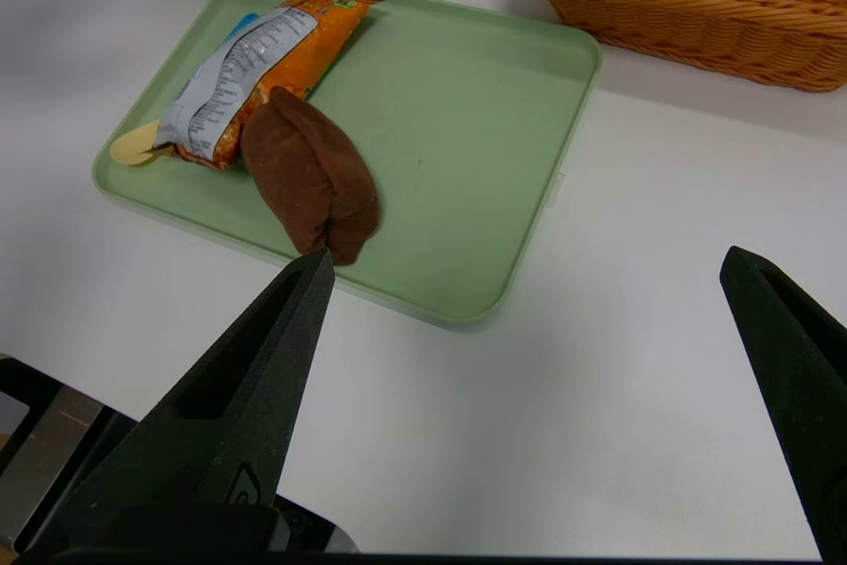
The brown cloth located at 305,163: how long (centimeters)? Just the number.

12.3

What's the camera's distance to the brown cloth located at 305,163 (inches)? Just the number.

13.0

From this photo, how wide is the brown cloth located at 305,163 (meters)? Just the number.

0.071

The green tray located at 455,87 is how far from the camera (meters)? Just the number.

0.421

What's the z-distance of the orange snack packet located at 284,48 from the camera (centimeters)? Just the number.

39.5

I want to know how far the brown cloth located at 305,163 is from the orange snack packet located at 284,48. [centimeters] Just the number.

12.9

